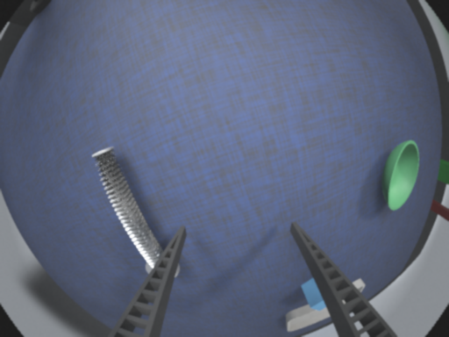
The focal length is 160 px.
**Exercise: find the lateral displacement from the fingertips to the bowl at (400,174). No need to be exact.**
right by 21cm

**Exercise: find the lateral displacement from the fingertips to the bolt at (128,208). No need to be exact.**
left by 8cm

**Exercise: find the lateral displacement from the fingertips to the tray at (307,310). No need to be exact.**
right by 13cm

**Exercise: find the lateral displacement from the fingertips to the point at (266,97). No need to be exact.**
right by 2cm

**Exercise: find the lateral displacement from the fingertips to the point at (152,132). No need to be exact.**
left by 6cm

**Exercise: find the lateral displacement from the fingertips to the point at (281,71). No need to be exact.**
right by 3cm

